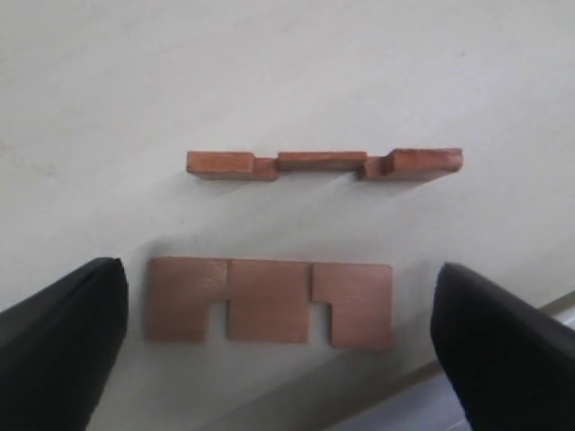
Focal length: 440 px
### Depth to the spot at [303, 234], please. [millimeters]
roughly 141 mm

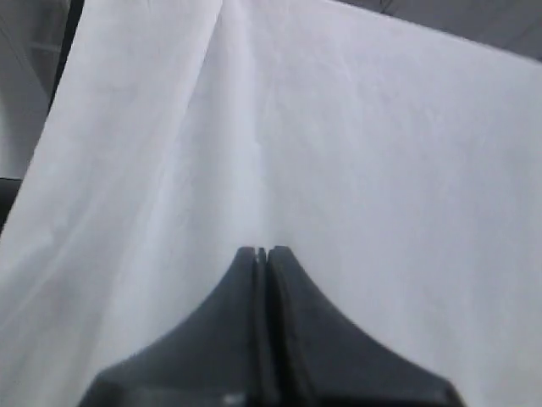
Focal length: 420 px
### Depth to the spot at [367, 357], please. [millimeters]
roughly 64 mm

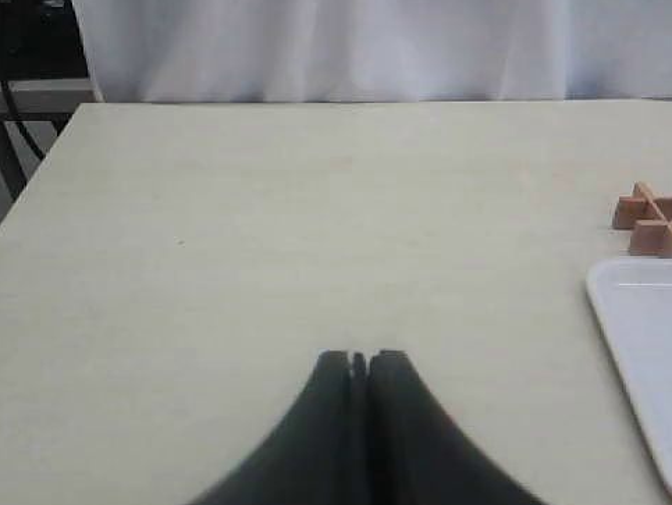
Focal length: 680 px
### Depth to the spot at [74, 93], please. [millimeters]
roughly 706 mm

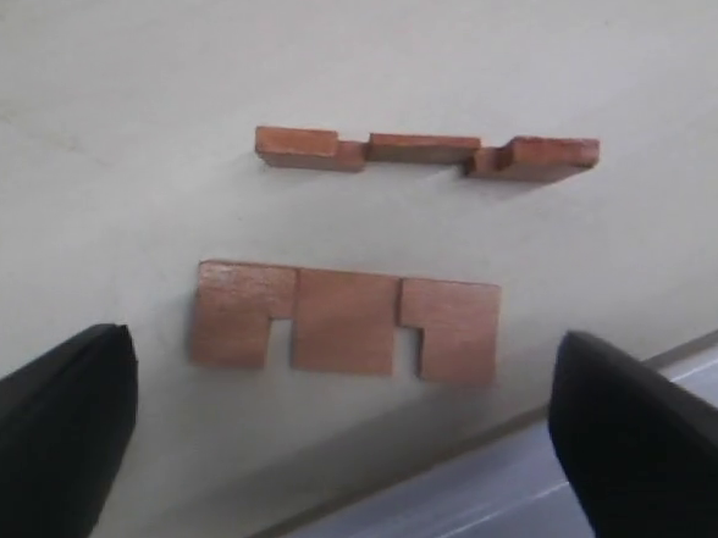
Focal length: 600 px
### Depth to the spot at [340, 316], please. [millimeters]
roughly 151 mm

